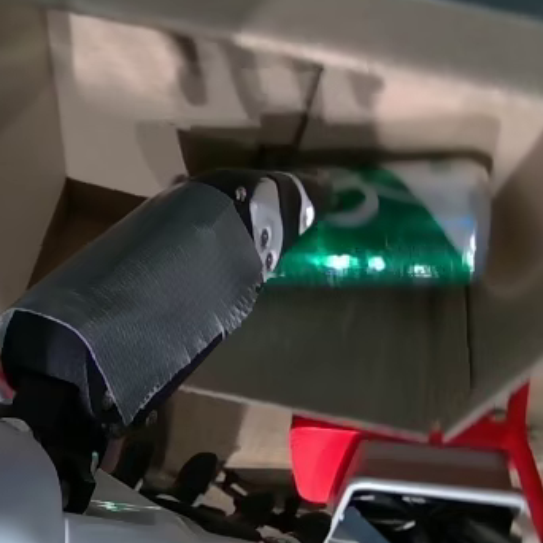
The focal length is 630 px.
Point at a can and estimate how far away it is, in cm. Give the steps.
Location: (383, 227)
Opposite edges: (380, 165), (380, 284)
Size in the image = 284 - 165 = 119 px
Actual size ≈ 4.9 cm
Depth = focal length * actual size / size in the image = 630 * 4.9 / 119 = 25.9 cm
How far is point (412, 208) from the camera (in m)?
0.245
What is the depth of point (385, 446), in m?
1.109
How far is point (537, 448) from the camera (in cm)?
189.3
